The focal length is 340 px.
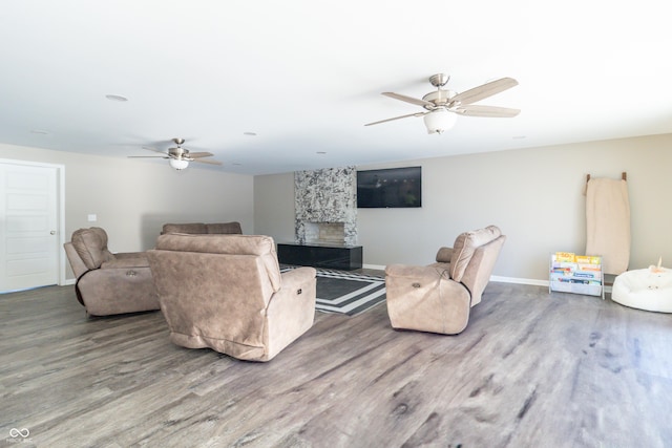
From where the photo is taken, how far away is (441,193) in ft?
20.8

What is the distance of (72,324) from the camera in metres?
3.58

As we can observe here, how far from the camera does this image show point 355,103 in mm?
3344

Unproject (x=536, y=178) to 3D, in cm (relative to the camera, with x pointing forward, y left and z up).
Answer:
(553, -328, 74)

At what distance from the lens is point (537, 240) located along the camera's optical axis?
554cm

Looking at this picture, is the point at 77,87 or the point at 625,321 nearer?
the point at 77,87

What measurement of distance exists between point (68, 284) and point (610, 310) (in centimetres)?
803

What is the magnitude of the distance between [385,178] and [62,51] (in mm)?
5403

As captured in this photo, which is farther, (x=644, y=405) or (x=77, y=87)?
(x=77, y=87)

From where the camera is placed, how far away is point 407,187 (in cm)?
662

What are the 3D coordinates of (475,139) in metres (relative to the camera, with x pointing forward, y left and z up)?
(4.94, -2.03, 1.24)

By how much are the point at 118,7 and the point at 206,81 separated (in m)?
1.00

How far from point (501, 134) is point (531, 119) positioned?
0.72 meters

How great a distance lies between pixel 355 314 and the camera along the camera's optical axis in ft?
13.0

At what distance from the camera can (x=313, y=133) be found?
4.57m

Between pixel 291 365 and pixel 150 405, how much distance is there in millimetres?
961

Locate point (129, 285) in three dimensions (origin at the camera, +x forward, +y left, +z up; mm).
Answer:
(3852, 2354, -707)

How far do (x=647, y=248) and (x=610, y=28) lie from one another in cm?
424

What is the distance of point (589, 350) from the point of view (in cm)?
287

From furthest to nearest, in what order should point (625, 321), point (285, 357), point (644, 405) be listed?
point (625, 321) > point (285, 357) > point (644, 405)

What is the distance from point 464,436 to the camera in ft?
5.82

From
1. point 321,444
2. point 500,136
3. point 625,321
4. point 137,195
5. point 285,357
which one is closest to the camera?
point 321,444
